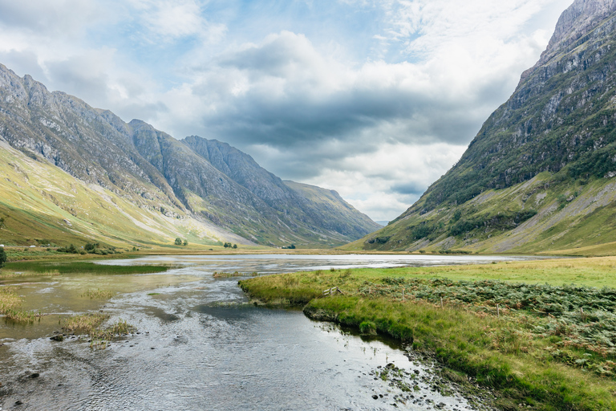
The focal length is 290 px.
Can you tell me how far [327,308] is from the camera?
37531 millimetres

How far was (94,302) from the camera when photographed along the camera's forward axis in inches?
1683

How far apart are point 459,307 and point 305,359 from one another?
1781cm

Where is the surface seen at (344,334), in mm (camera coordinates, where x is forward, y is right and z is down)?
(29844, 3759, 13261)

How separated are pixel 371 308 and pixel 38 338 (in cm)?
3269

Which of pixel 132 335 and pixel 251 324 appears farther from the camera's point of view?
pixel 251 324

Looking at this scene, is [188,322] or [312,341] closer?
[312,341]

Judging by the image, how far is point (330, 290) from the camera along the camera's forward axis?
43.2 m

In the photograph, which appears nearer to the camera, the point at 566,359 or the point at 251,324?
the point at 566,359

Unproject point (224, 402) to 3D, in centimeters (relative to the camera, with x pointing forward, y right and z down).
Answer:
(1653, -474, 1124)

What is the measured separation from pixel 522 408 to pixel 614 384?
15.0 feet

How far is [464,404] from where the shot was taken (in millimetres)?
15984

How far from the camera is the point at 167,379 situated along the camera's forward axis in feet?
63.6

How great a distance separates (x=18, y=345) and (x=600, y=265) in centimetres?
8565

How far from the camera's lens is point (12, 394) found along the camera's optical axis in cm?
1647

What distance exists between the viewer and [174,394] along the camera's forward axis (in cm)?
1745

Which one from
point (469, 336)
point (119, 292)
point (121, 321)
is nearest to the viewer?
point (469, 336)

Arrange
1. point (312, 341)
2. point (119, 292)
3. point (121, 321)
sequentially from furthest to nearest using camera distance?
1. point (119, 292)
2. point (121, 321)
3. point (312, 341)

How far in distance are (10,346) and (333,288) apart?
1356 inches

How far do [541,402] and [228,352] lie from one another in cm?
2105

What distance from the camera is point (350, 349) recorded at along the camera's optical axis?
83.0ft

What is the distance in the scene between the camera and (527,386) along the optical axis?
52.6 feet

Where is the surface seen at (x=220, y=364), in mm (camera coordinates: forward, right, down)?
(21953, -6595, 12004)
